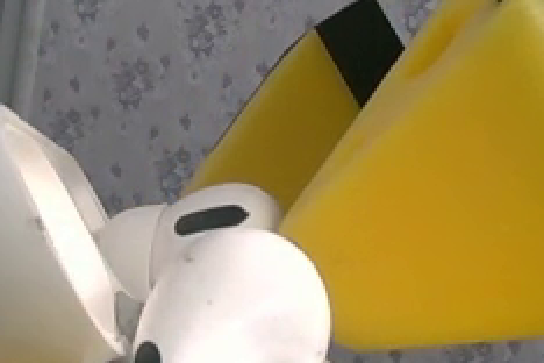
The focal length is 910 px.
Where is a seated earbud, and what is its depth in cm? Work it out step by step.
Pixel: (235, 322)
Edges: (146, 302), (329, 335)
Size in the image = √((329 − 146)² + (335 − 302)²) = 186 px
True size ≈ 1.4 cm
Depth = focal length × true size ÷ size in the image = 910 × 1.4 ÷ 186 = 6.8 cm
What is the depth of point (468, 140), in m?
0.072
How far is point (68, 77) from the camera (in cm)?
82.0
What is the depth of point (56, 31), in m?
0.812
